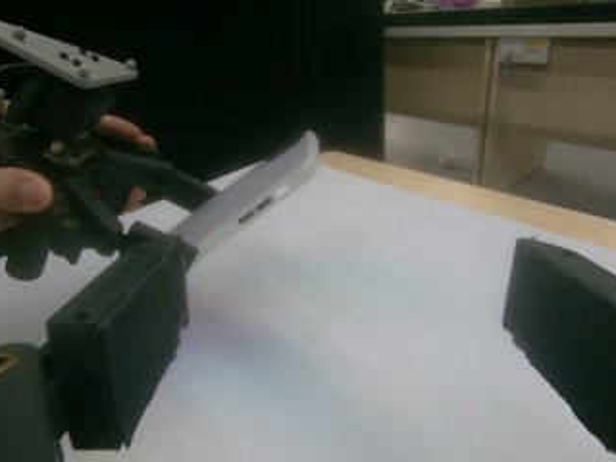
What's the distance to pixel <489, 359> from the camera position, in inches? Looks like 10.7 in.
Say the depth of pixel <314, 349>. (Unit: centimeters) It's about 29.6 cm away.
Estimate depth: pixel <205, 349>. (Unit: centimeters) About 30.8 cm from the camera.
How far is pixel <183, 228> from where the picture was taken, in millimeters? Around 293 mm.
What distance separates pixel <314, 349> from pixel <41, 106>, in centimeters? My estimate is 22.4 cm.
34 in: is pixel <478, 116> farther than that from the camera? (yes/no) Yes
